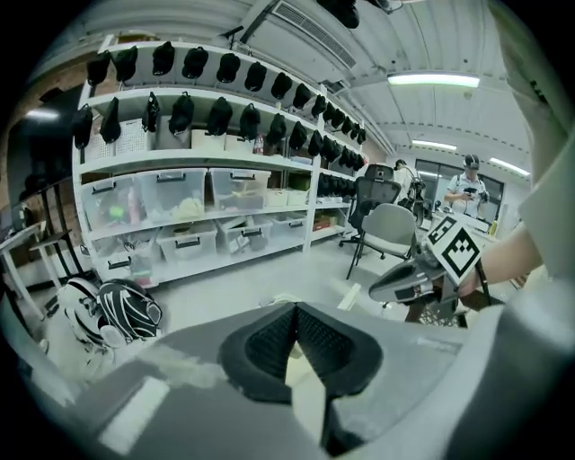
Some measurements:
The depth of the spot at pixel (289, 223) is 1.3 meters.
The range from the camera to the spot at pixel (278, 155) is 1.1 meters.
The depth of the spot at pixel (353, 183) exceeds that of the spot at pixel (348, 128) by 0.4 meters.
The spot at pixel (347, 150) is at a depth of 1.5 meters.
